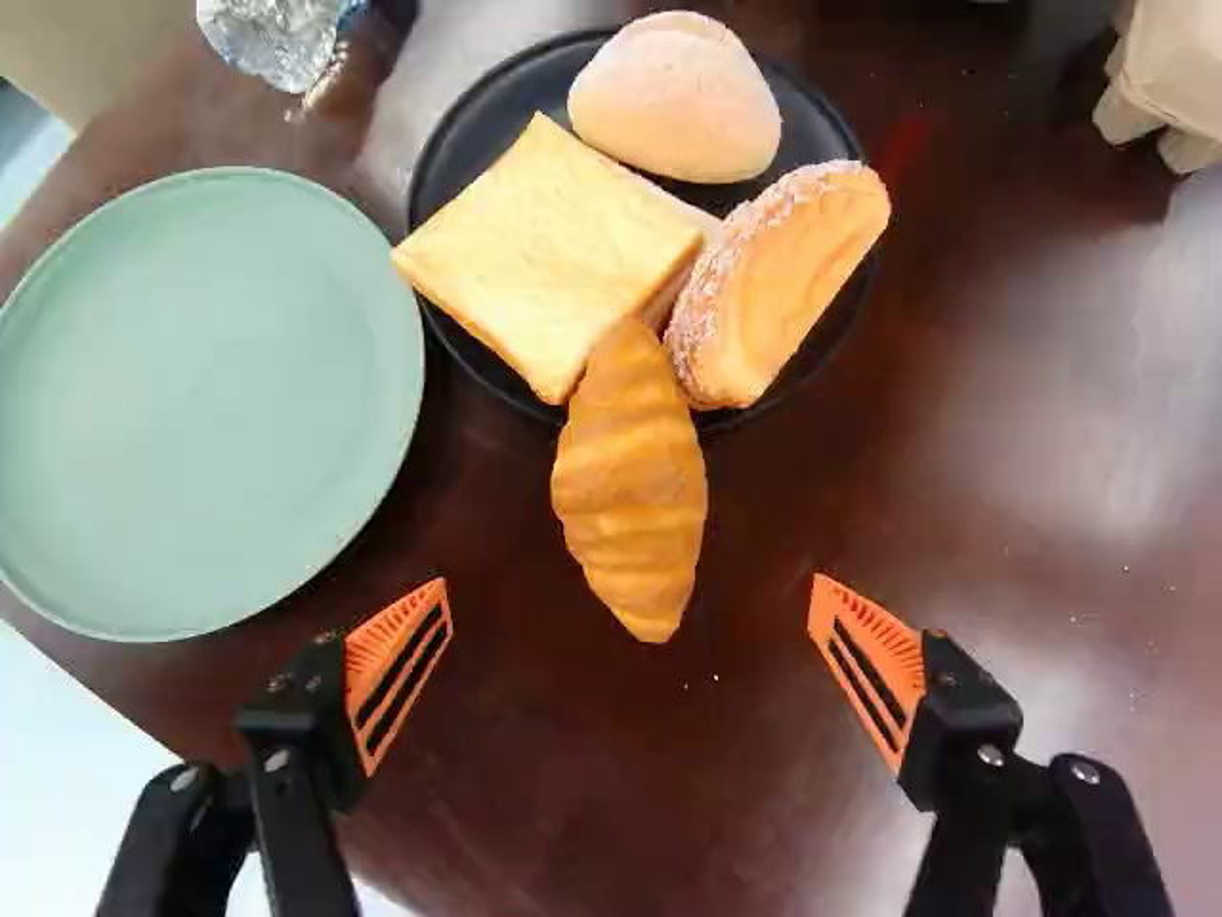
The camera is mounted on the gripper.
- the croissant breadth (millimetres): 66
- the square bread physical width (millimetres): 116
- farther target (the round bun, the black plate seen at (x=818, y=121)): black plate
